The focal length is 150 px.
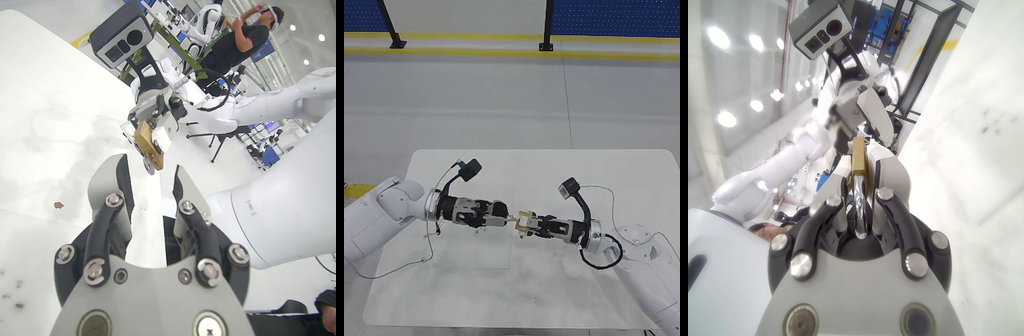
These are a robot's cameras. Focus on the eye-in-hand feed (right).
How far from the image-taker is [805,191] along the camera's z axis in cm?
576.3

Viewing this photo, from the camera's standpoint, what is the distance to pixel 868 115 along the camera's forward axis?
0.17 metres

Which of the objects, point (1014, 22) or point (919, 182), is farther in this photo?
point (919, 182)

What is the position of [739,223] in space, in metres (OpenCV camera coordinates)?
(-0.298, 0.141, 0.396)

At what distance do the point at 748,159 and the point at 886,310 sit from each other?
4785 mm

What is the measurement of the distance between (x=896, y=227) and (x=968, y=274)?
0.23 meters

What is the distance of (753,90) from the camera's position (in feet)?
11.46

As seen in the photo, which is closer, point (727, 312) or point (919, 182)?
point (727, 312)

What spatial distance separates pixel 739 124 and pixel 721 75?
3.597 feet

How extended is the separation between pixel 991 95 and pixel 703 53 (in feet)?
12.12

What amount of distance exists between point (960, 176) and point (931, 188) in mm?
82

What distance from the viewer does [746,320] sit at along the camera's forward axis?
0.798ft

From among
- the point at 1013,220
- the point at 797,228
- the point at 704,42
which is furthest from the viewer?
the point at 704,42

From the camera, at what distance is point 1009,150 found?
0.19 m

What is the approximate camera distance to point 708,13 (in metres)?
2.00

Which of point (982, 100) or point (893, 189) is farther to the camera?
point (982, 100)

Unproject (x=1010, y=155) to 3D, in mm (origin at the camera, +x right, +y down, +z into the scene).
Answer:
(206, -16, 185)

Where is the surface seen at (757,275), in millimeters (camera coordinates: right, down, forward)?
(-187, 204, 294)

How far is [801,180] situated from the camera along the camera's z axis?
18.653 ft

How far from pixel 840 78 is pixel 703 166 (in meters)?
4.16

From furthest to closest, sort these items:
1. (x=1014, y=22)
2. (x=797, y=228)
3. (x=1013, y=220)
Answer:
(x=1014, y=22) > (x=1013, y=220) > (x=797, y=228)

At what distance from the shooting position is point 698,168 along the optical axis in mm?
3047

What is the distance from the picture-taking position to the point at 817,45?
165 millimetres
